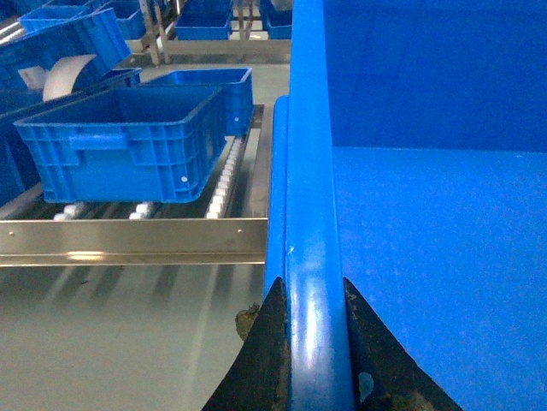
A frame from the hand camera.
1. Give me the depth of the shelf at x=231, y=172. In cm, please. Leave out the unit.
90.1
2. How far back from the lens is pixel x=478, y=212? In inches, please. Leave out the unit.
11.4
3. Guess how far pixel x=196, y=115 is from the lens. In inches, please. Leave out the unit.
25.0
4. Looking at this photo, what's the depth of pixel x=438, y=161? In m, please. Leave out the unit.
0.314
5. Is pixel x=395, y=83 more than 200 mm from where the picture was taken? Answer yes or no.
yes
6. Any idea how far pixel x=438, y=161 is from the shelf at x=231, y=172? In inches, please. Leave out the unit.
25.6
